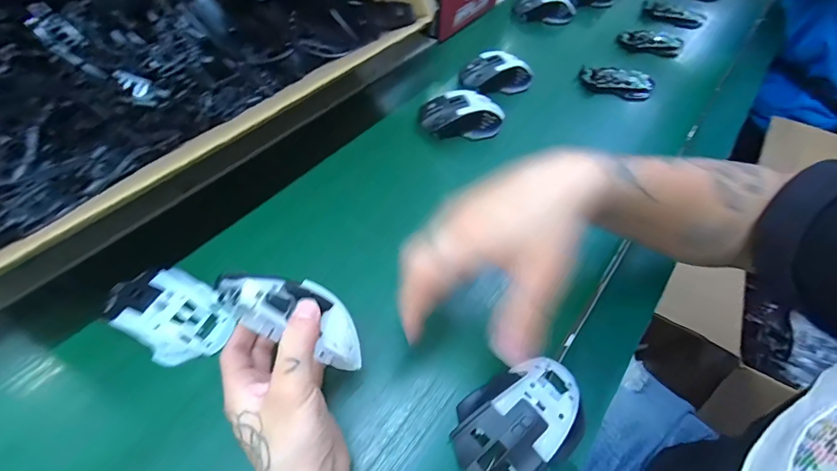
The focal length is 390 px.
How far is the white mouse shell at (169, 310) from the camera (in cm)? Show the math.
Edges: (123, 282), (212, 355)
Real size ≈ 9.8 cm
Size in pixels = √((212 − 123)² + (355 − 282)²) = 115 px
Depth = focal length × real size / size in pixels = 390 × 9.8 / 115 = 33.2 cm
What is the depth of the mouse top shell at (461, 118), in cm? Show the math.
Edges: (419, 111), (505, 116)
Real size ≈ 11.3 cm
Size in pixels = √((505 − 419)² + (116 − 111)²) = 86 px
Depth = focal length × real size / size in pixels = 390 × 11.3 / 86 = 51.2 cm
